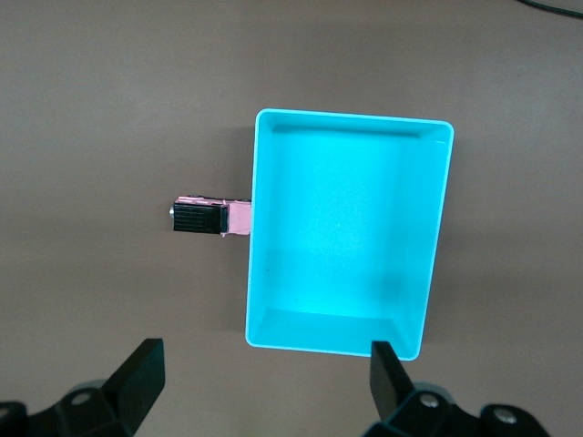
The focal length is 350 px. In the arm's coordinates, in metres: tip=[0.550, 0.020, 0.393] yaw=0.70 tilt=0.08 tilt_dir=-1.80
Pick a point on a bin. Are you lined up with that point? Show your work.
Bin: at (346, 232)
Where the gripper would land: (301, 216)
Error right in the image ≈ 0.070 m
Error up in the image ≈ -0.027 m
Image right, in the arm's axes = (cos(yaw), sin(yaw)) = (cos(0.70), sin(0.70)) = (0.765, 0.644)
Image up, in the arm's axes = (-sin(yaw), cos(yaw)) = (-0.644, 0.765)
Move = error right × image right + error up × image up = 0.070 × (0.765, 0.644) + (-0.027) × (-0.644, 0.765) = (0.071, 0.024) m
New position = tip + move = (0.550, 0.020) + (0.071, 0.024) = (0.621, 0.044) m
Length of the move = √(0.071² + 0.024²) = 0.075 m
Lined up (within 0.02 m)? 0.075 ≥ 0.02, so no
